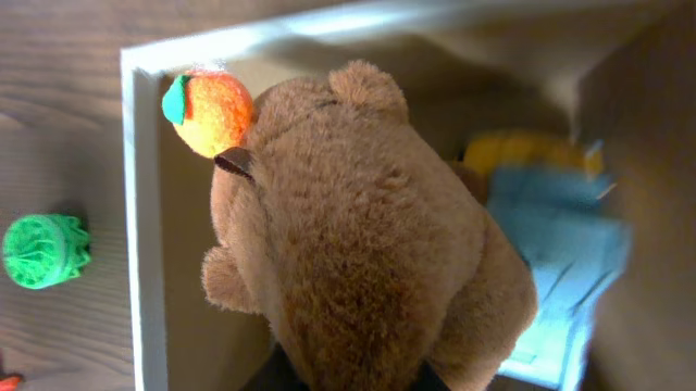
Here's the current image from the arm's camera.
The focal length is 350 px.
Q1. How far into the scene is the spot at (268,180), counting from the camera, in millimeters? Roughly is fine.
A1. 72 millimetres

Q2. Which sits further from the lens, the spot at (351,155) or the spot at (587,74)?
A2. the spot at (587,74)

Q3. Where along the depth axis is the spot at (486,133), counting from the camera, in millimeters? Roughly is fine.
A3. 194 millimetres

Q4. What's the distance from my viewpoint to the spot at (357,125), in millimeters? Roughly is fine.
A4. 75 millimetres

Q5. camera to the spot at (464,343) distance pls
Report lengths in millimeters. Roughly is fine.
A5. 77 millimetres

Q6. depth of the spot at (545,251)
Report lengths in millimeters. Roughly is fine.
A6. 119 millimetres

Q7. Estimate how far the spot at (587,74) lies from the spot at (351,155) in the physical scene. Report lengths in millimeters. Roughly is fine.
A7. 177 millimetres

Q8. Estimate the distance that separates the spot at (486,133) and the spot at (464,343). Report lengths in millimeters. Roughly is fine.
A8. 144 millimetres

